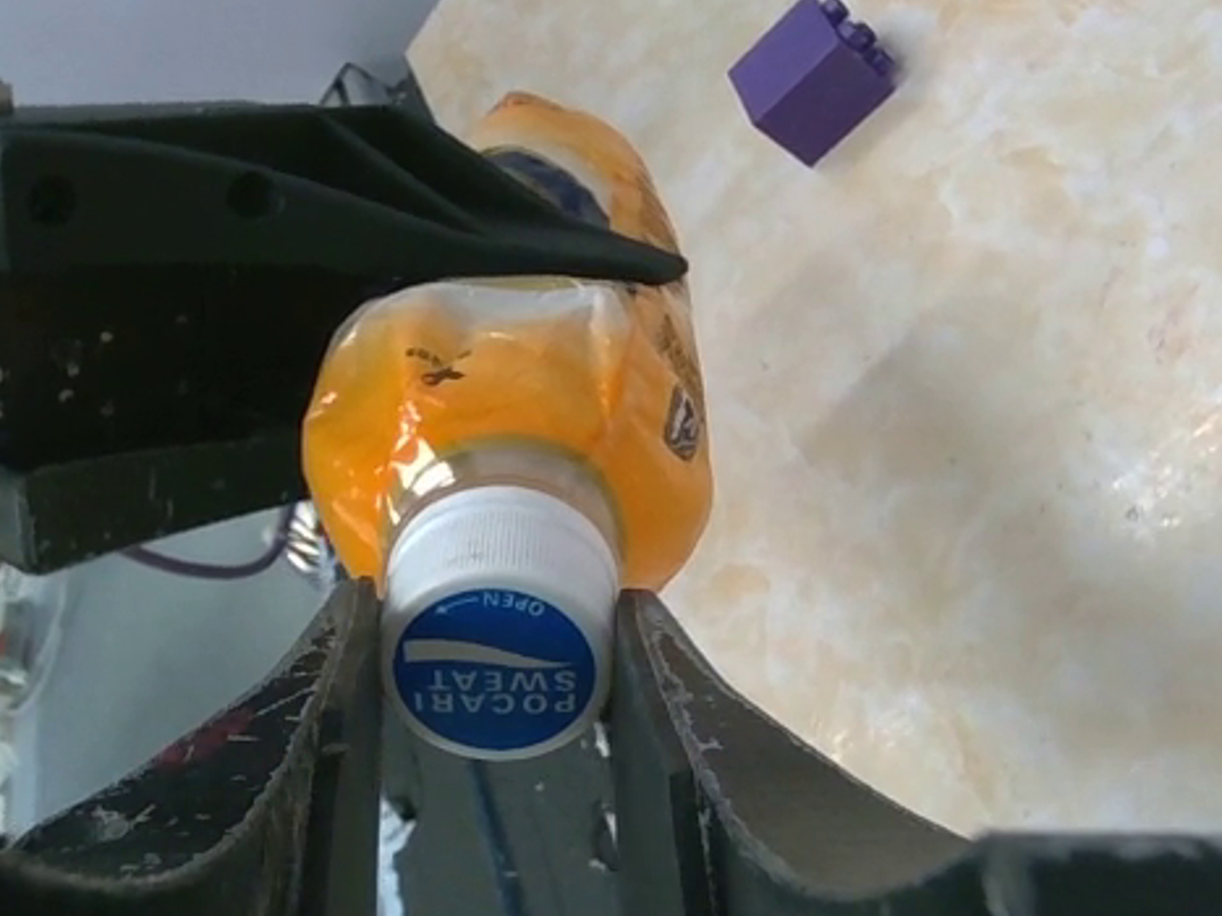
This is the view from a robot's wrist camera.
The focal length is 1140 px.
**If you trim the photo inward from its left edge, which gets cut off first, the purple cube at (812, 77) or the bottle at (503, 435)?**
the bottle

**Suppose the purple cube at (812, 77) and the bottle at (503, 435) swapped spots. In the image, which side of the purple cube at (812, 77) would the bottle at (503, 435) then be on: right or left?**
right

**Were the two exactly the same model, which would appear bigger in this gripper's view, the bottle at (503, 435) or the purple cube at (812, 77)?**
the bottle

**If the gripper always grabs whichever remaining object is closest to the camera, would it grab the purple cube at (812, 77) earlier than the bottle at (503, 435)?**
no

